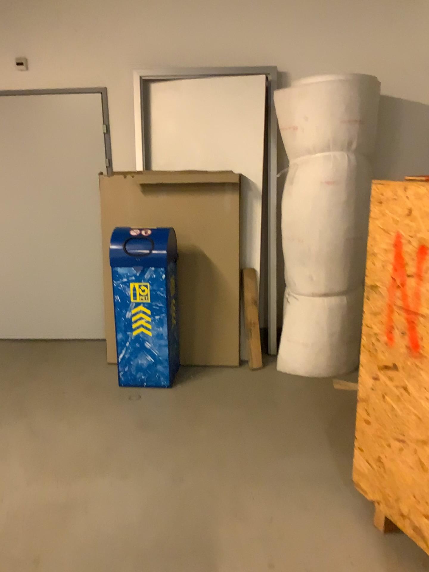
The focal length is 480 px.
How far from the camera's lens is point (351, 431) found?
2.69 m

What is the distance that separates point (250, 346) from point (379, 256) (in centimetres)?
185

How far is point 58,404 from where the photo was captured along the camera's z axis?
9.96 ft

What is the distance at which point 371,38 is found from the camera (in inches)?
136

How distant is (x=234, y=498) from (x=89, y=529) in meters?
0.64

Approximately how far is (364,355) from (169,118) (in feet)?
7.95

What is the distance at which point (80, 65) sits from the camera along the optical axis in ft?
11.8

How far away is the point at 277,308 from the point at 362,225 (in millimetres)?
834

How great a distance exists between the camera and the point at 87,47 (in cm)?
357

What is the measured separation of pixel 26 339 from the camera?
13.6 feet

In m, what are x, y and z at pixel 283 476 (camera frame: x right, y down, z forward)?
(0.34, 0.95, 2.32)

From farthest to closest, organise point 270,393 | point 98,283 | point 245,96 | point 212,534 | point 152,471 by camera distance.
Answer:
1. point 98,283
2. point 245,96
3. point 270,393
4. point 152,471
5. point 212,534

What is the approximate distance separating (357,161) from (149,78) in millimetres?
1666

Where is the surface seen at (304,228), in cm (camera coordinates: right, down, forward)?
(61, -35, 320)

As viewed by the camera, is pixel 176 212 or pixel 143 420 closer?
pixel 143 420

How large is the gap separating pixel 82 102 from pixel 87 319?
5.75ft

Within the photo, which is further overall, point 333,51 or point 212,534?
point 333,51

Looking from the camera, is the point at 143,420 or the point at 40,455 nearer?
the point at 40,455

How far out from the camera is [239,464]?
2.42 metres

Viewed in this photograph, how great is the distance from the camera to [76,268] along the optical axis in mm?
3982

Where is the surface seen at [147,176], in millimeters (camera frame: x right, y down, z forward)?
(-472, -736, 3400)

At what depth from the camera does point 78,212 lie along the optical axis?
387 centimetres

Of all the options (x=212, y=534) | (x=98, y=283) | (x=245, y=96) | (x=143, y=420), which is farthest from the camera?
(x=98, y=283)
